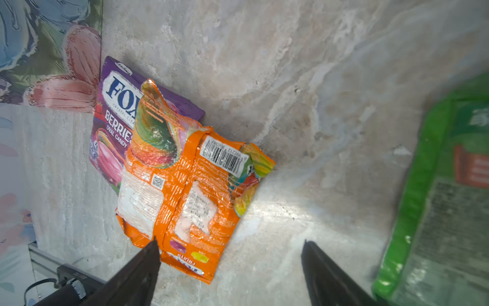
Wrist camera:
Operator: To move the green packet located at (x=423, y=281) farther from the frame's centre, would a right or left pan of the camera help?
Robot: left
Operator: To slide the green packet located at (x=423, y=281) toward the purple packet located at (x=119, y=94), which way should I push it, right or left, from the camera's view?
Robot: left
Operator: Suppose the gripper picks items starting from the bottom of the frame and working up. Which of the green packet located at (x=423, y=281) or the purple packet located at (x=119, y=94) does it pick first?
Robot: the green packet
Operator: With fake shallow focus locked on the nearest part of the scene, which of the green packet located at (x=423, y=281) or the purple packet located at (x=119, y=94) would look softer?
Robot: the purple packet
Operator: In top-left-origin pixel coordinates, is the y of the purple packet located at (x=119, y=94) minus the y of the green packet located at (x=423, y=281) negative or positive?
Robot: negative
